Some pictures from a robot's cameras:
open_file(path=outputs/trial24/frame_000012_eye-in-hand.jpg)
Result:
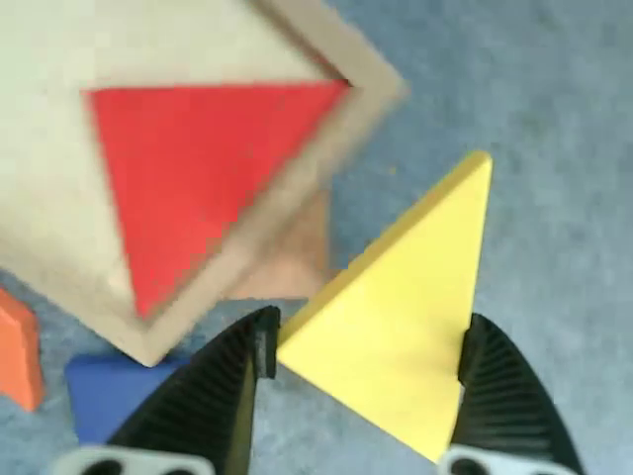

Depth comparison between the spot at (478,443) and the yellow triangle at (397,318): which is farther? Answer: the yellow triangle at (397,318)
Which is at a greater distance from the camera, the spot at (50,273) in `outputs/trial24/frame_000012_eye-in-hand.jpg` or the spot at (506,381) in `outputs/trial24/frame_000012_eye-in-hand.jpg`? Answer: the spot at (50,273) in `outputs/trial24/frame_000012_eye-in-hand.jpg`
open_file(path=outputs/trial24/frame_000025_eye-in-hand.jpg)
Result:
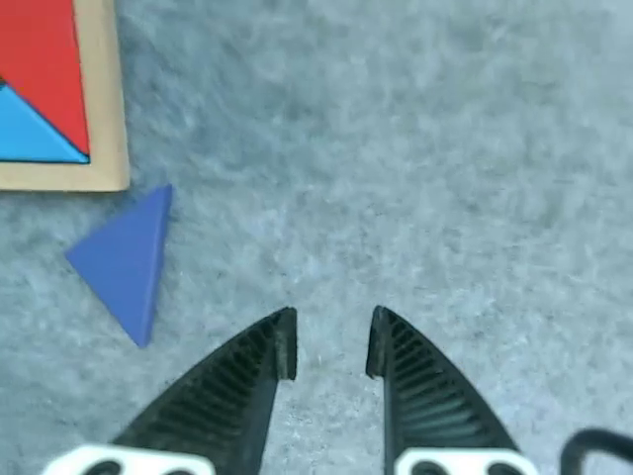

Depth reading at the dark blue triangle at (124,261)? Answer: 6.4 inches
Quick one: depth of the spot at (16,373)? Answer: 7.3 inches
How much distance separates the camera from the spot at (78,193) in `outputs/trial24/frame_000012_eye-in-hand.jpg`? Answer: 5.3 inches
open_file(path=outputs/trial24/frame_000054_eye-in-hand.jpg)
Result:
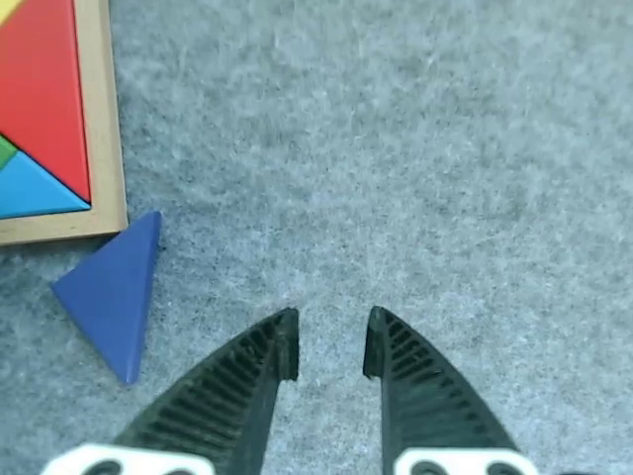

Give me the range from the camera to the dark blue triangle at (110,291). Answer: 6.5 inches
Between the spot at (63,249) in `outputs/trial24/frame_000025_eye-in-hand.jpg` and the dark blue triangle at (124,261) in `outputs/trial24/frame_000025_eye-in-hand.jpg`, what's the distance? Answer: 1.1 inches
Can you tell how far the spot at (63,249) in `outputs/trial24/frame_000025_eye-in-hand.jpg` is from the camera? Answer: 6.7 inches
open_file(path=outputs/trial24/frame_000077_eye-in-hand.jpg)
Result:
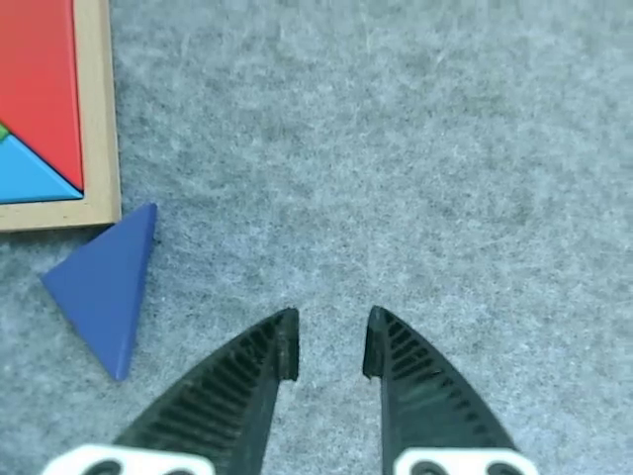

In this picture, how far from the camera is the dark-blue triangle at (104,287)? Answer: 6.2 inches
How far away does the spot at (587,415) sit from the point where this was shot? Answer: 6.9 inches
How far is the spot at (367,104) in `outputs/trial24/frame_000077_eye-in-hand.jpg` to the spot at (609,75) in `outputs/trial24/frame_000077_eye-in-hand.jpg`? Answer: 4.0 inches
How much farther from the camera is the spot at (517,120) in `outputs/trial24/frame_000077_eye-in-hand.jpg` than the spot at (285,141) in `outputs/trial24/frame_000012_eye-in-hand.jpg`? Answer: 2.2 inches
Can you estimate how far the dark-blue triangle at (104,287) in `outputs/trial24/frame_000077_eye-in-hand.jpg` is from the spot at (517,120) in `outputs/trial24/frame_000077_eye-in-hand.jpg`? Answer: 6.7 inches
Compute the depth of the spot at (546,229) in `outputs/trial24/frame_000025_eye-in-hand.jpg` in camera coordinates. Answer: 6.6 inches
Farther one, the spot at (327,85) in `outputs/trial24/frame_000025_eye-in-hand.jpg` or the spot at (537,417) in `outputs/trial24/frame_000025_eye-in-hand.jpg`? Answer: the spot at (537,417) in `outputs/trial24/frame_000025_eye-in-hand.jpg`
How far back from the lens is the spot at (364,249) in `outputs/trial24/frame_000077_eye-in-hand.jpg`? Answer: 6.8 inches
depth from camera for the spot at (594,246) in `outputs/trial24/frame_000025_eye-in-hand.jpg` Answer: 6.7 inches
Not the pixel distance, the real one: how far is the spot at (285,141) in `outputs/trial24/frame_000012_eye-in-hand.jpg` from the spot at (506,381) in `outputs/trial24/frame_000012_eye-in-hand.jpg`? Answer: 3.2 inches
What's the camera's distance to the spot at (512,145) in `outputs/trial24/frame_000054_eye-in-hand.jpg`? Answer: 7.2 inches
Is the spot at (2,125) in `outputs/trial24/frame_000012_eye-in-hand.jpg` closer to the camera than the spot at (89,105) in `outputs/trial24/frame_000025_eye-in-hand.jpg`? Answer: yes
